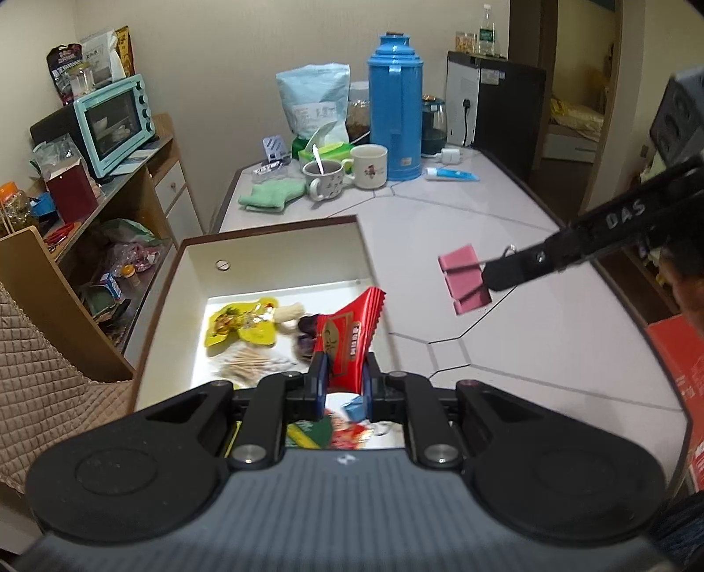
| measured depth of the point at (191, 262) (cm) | 43.0 |
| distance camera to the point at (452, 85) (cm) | 108.8 |
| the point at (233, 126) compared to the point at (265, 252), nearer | point at (265, 252) |
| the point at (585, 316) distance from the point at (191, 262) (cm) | 61.0 |
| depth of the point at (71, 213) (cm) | 64.3 |
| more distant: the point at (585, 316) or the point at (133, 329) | point at (133, 329) |
